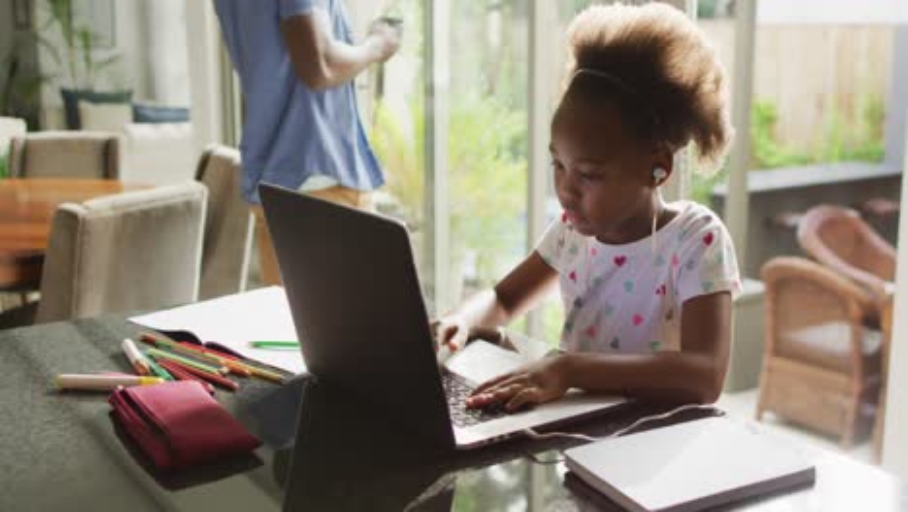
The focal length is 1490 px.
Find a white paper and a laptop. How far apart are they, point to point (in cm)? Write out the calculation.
White paper: at (237, 324), depth: about 210.7 cm
Laptop: at (383, 324), depth: about 161.1 cm
Offset across the image: about 23.0 cm
Depth offset = 210.7 - 161.1 = 49.6 cm
Total distance = sqrt(offset across the image^2 + depth offset^2) = sqrt(23.0^2 + 49.6^2) = 54.7 cm
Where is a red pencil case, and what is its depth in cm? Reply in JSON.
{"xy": [179, 423], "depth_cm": 165.2}
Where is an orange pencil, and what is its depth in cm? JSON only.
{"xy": [196, 353], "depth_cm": 194.5}
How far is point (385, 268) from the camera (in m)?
1.56
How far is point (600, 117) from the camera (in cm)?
195.1
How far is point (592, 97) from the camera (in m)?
1.96
